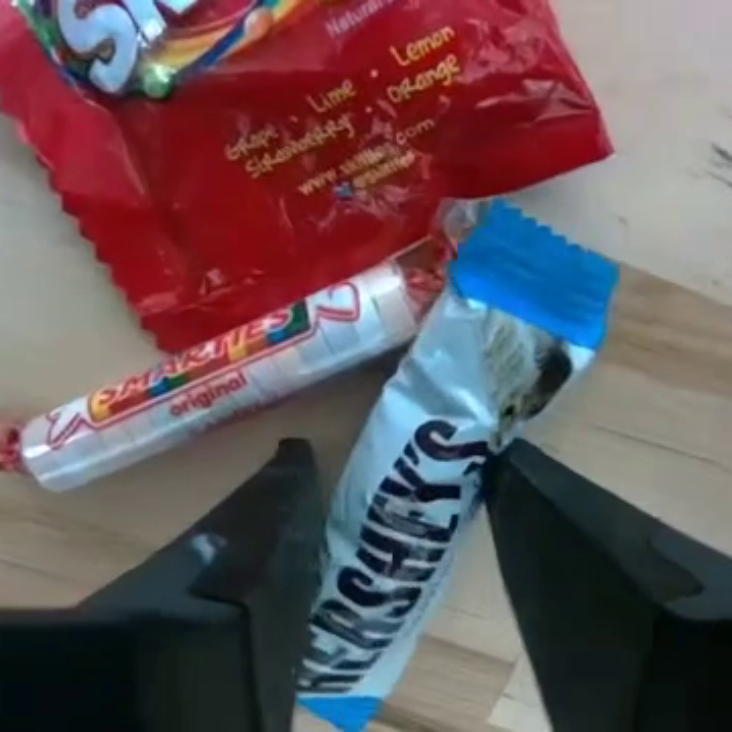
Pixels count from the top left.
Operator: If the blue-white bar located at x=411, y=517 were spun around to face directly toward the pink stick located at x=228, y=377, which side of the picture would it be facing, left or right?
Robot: left
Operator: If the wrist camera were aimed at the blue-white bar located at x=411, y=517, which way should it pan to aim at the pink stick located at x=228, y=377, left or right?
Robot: left
